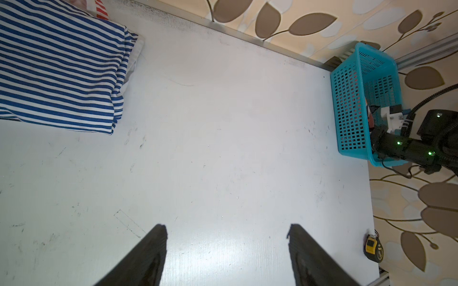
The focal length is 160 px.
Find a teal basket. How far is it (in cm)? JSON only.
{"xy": [352, 78], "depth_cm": 49.6}
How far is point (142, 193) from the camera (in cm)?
29.2
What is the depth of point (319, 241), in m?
0.468
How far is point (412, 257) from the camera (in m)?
0.552
